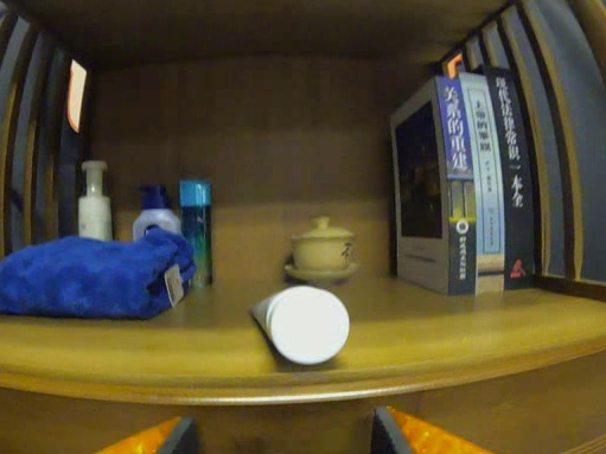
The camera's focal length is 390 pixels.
> distance from camera to the point at x=459, y=112?
368mm
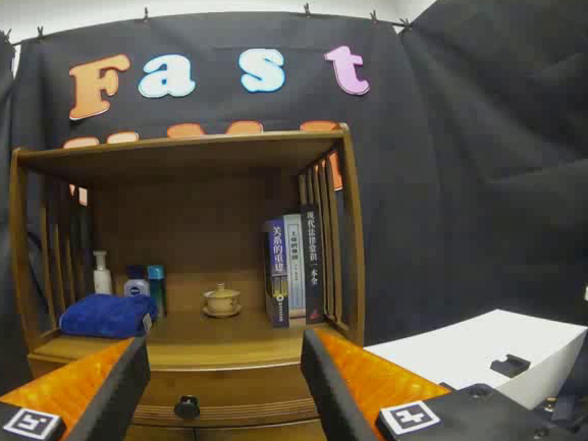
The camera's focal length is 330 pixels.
> distance from camera to the point at x=463, y=44?
1489mm
